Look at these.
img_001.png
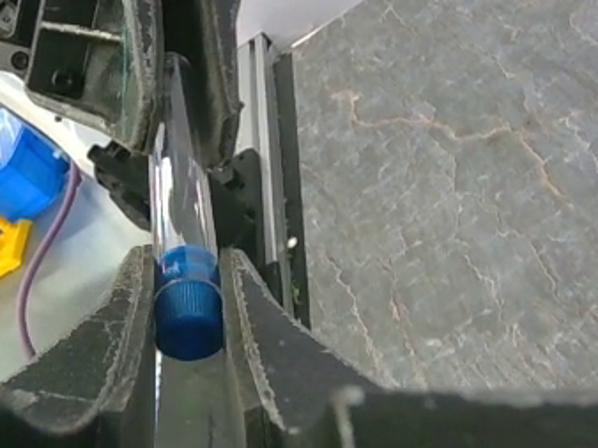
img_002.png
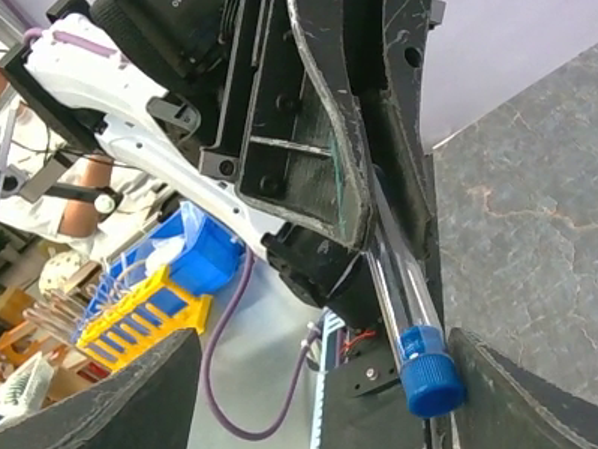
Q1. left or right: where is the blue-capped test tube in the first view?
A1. left

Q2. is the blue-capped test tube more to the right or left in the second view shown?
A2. right

